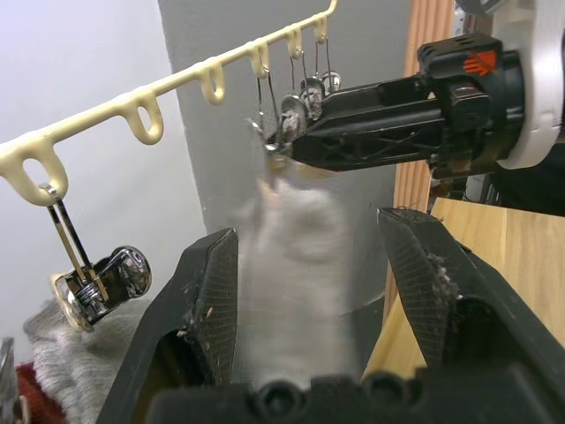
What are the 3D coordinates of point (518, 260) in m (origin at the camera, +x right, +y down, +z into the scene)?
(0.265, 0.058, 0.407)

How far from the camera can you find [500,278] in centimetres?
6.9

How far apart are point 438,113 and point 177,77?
10.8cm

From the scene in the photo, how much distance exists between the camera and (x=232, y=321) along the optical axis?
3.50 inches

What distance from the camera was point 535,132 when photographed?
0.14m

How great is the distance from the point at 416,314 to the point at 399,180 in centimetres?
36.2

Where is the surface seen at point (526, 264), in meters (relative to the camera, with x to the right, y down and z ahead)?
(0.270, 0.062, 0.401)

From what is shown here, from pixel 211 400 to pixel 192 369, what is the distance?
13 millimetres

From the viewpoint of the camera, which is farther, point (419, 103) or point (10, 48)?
point (10, 48)

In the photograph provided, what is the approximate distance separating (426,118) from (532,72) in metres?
0.04

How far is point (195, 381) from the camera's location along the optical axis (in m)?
0.07

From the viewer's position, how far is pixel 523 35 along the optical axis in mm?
134

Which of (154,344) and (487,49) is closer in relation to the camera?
(154,344)

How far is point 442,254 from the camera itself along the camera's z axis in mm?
74

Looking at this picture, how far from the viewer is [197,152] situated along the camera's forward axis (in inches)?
32.13

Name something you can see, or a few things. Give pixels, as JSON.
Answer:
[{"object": "hanging grey sock", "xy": [291, 266]}]

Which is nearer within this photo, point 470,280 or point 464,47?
point 470,280

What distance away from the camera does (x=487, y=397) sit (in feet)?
0.17
